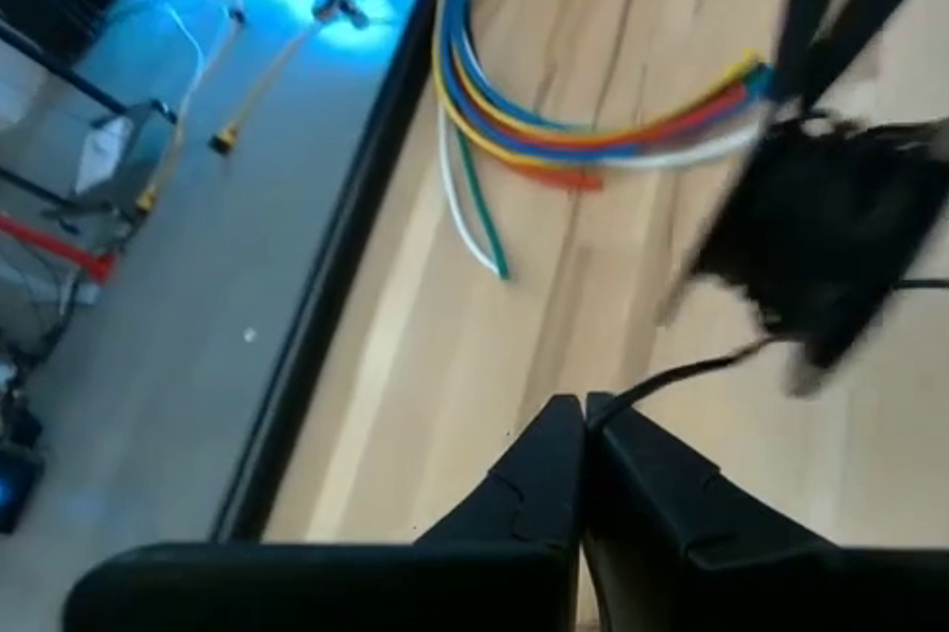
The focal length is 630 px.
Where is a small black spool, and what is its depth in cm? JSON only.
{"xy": [844, 191], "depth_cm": 12.4}
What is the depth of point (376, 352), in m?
0.348
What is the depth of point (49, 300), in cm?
276.0
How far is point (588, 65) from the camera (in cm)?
35.2
